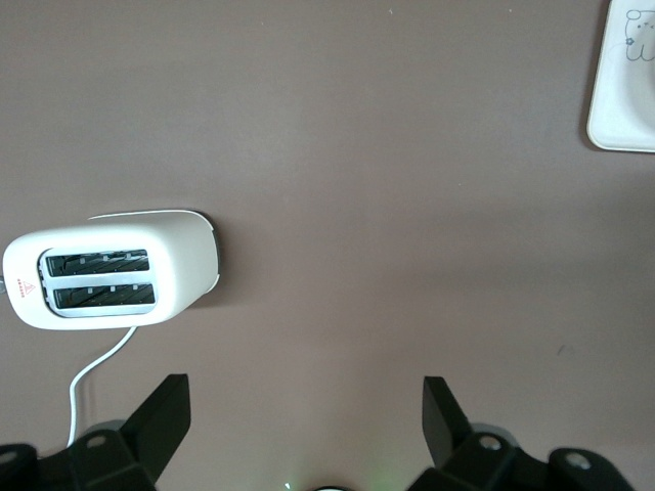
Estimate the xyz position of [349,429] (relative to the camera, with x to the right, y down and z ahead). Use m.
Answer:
(0.032, 0.306, 0.673)

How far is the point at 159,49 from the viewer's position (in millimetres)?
569

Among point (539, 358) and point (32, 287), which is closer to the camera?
point (32, 287)

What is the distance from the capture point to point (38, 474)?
101 millimetres

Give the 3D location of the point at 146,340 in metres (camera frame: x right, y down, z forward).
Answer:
(-0.307, 0.151, 0.659)

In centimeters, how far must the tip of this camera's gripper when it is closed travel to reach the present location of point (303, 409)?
54.8

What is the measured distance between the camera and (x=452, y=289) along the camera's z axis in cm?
61.9

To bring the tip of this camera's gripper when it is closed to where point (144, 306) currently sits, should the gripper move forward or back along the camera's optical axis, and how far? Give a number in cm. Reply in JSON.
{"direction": "forward", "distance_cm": 32.3}

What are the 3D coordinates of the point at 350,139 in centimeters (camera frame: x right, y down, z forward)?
(2.9, -16.2, 58.2)

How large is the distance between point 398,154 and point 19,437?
0.819 m

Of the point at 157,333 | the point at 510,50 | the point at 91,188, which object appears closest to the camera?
the point at 510,50

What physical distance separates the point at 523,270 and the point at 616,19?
0.362 m

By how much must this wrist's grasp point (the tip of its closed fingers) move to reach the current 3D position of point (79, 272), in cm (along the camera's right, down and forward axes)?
(-30.8, -3.3, 33.5)

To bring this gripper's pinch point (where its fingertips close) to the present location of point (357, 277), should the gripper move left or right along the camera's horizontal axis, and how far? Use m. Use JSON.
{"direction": "right", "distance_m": 0.052}

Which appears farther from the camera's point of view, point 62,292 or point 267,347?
point 267,347

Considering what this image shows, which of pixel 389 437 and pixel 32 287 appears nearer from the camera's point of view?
pixel 32 287

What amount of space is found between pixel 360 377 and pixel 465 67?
0.500 m

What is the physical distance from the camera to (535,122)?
1.855ft

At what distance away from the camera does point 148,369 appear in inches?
26.36

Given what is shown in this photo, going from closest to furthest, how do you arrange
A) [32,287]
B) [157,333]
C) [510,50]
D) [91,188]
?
[32,287]
[510,50]
[91,188]
[157,333]

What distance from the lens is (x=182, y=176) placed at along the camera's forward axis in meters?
0.604

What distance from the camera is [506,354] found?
25.01 inches

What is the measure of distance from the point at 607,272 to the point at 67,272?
30.14 inches

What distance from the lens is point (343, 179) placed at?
59.4 centimetres

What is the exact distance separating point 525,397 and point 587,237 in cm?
27.5

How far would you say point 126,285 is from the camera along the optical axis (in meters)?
0.557

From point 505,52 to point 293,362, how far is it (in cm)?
56.4
